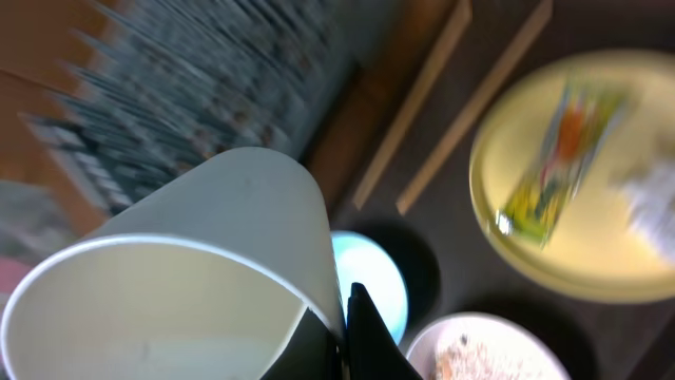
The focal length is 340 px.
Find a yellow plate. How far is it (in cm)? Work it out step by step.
Location: (596, 263)
Opposite edges: (572, 58), (572, 295)
Apparent size = 295 - 58 = 237 px
Actual size ≈ 20.7 cm
Distance from the camera = focal length * actual size / apparent size = 340 * 20.7 / 237 = 29.7 cm
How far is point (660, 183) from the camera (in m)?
0.260
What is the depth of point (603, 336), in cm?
26.2
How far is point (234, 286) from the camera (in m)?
0.131
